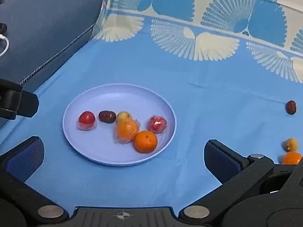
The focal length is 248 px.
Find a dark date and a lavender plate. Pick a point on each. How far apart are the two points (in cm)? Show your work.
Dark date: pixel (291, 107), depth ≈ 45.1 cm
Lavender plate: pixel (93, 97), depth ≈ 49.1 cm
Offset in the image plane ≈ 42.6 cm
Depth offset = 49.1 − 45.1 = 4.0 cm
Straight-line distance = √(offset in the image plane² + depth offset²) = √(42.6² + 4.0²) = 42.8 cm
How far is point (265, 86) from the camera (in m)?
0.532
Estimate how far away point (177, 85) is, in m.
0.547
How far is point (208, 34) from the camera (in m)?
0.713
